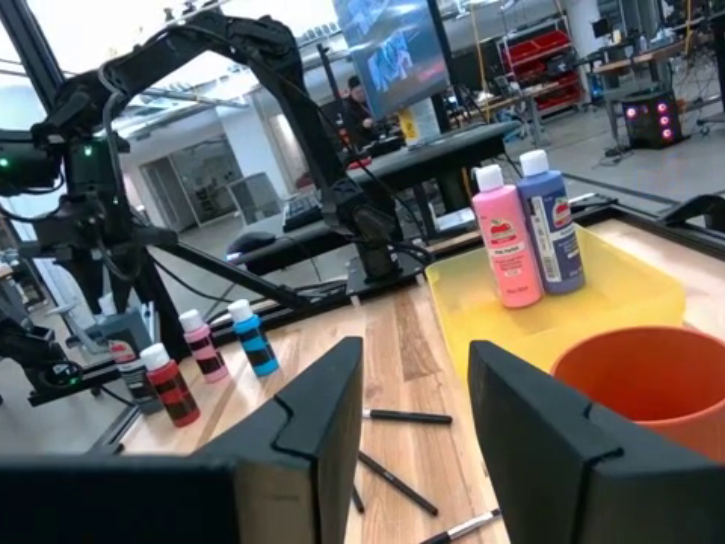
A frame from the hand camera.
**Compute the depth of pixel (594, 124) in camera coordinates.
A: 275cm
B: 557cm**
B

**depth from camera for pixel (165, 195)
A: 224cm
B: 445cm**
B

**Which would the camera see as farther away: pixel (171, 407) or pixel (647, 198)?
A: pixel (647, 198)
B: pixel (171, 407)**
A

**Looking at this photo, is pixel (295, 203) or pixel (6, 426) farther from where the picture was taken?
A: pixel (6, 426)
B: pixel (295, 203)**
A

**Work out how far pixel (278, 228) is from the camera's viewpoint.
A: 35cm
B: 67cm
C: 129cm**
C

